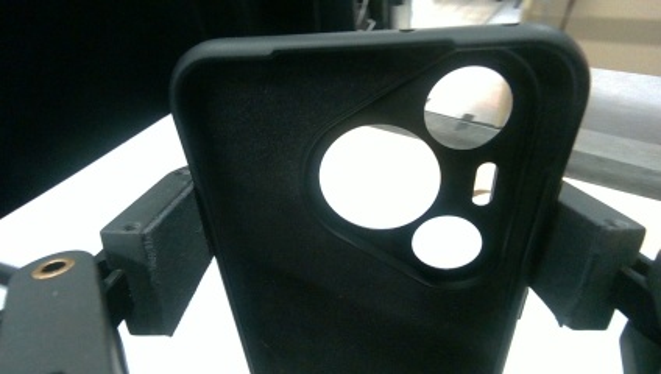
Compute the depth of the spot at pixel (215, 217) in camera coordinates. (Unit: cm) Digits only. 8.3
does the camera sit more than 10 centimeters from the black phone case at (312, 226) no
What distance separates the spot at pixel (427, 47) from the black phone case at (312, 226), in cm? Digits only. 4.7
